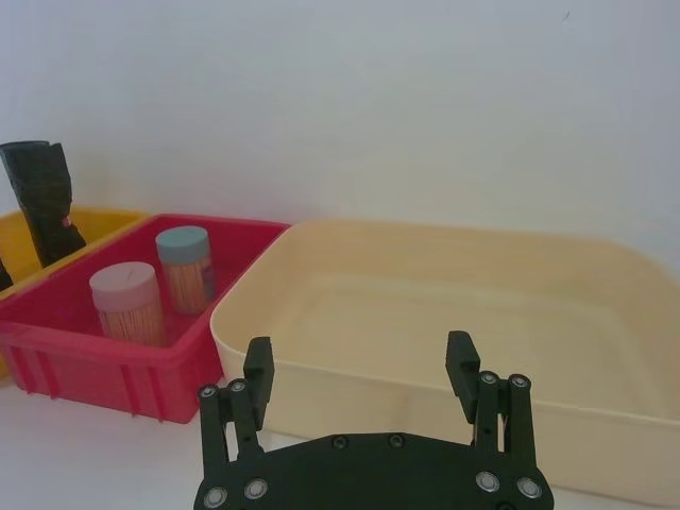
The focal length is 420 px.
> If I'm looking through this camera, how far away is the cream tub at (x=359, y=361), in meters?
0.347 m
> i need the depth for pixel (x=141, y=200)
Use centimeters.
54.4 cm
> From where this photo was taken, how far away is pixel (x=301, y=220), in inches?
18.8 in
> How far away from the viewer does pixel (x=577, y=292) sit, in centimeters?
38.0 cm
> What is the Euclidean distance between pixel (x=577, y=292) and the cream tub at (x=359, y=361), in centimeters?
21.1 cm
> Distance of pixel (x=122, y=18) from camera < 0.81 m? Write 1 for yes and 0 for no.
1
